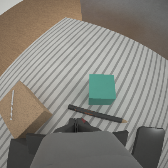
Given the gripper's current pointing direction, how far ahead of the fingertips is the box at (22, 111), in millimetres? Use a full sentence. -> Along the gripper's pointing direction, the box at (22, 111) lies ahead of the fingertips by 17 millimetres.
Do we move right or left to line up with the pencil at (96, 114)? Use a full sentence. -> Relative to the gripper, the pencil at (96, 114) is on the right.
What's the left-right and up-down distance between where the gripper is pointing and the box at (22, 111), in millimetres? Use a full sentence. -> Aiming the tool tip at the box at (22, 111) without moving forward requires 87 millimetres to the left and 10 millimetres up.
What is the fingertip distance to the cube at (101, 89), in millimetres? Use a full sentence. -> The cube at (101, 89) lies roughly 66 millimetres from the fingertips.
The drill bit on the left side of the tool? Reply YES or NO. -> YES
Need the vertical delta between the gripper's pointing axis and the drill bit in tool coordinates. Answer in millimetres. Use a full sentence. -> The up/down offset of the drill bit from the tool axis, in the gripper's own frame, is 20 millimetres up.
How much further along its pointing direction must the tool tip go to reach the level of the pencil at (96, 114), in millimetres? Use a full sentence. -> Looking down the gripper's axis, the fingertips are behind the pencil at (96, 114) by 30 millimetres.
